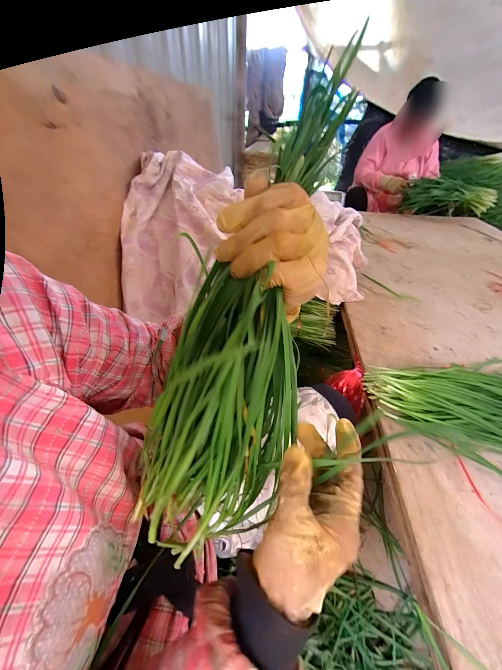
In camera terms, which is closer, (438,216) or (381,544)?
(381,544)

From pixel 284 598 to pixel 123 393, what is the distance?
240 millimetres

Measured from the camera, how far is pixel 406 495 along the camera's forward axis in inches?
13.85

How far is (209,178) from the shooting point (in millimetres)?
807

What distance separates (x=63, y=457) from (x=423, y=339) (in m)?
0.71

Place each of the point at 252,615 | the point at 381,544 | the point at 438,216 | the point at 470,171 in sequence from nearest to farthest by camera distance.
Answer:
the point at 252,615
the point at 381,544
the point at 438,216
the point at 470,171

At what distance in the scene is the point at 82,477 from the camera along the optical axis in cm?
21.8

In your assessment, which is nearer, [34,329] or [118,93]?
[34,329]

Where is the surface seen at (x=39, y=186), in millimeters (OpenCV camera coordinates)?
(-429, -299, 495)

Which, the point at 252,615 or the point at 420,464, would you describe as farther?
the point at 420,464

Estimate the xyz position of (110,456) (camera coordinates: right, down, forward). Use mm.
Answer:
(-132, 114, 230)

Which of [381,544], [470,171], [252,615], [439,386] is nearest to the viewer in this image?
[252,615]

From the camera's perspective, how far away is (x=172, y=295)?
2.465 feet

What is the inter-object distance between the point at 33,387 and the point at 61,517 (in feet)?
0.34

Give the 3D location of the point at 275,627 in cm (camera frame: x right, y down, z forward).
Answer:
(1.6, 18.5, 15.5)

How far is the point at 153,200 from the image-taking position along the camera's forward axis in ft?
2.46

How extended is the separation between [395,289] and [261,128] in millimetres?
1964

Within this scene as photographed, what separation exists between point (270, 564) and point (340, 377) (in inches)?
16.54

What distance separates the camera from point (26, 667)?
0.15m

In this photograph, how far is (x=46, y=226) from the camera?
527mm

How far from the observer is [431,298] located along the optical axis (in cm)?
73.9

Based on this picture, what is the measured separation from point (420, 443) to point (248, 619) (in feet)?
1.21

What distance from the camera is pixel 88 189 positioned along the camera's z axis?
60.1 centimetres
